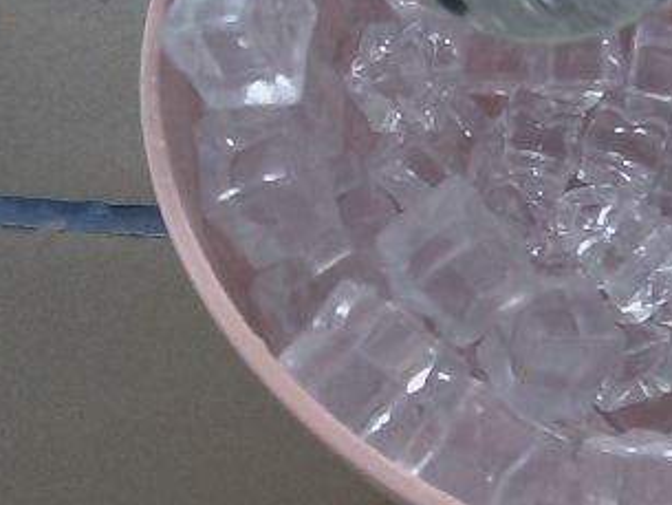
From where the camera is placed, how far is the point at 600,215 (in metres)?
0.22

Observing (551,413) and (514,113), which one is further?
(514,113)

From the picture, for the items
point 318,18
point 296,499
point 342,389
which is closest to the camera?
point 342,389

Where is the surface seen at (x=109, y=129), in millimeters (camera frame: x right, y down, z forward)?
(-64, -35, 300)

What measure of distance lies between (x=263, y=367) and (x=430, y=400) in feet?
0.13

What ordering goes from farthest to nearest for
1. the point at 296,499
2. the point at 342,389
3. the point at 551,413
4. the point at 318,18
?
the point at 296,499 > the point at 318,18 > the point at 551,413 > the point at 342,389

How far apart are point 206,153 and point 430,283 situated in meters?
0.05

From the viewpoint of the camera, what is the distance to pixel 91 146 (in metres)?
0.30

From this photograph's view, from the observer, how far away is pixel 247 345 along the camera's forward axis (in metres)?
0.15

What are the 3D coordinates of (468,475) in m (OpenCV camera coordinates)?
(0.021, 0.036, 0.164)

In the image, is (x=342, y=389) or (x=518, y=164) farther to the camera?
(x=518, y=164)

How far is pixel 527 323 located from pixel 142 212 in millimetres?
125

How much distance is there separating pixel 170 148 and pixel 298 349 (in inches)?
1.54

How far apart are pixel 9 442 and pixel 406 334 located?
119mm

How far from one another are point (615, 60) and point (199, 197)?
0.11 metres

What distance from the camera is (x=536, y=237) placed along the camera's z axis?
8.46 inches

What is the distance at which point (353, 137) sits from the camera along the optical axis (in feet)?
0.72

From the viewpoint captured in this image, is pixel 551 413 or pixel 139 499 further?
pixel 139 499

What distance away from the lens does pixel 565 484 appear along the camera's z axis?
17.3 centimetres

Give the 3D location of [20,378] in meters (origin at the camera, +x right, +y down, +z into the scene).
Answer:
(-0.079, 0.032, 0.263)

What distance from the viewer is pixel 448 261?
20.2 cm

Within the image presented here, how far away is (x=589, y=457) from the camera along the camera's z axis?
179 mm

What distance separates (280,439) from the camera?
0.821 feet
